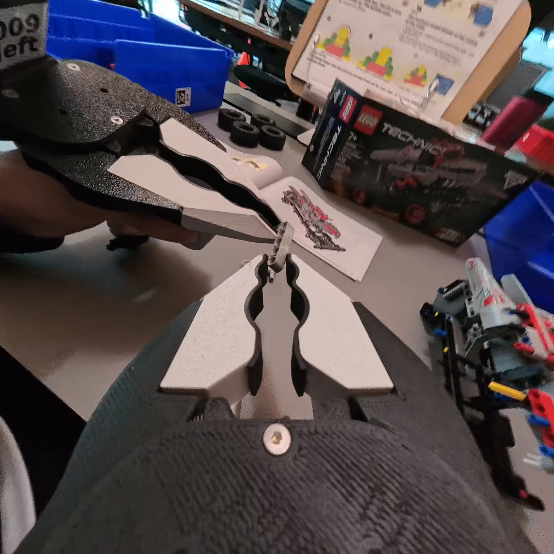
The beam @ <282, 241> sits 0.15 m from the camera.
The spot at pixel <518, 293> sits 0.21 m from the camera.
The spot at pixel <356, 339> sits 0.08 m from the camera.
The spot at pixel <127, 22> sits 0.46 m from the camera.
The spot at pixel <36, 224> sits 0.15 m from the camera.
